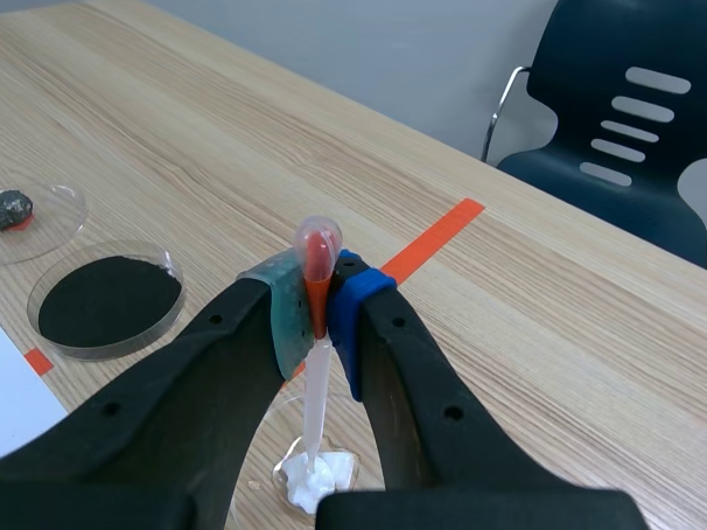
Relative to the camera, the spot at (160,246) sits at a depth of 336 mm.
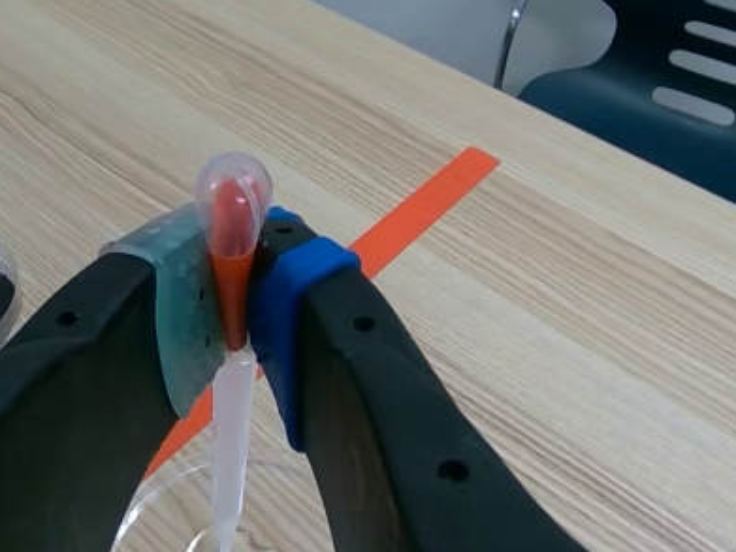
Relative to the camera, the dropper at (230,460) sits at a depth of 161 mm.
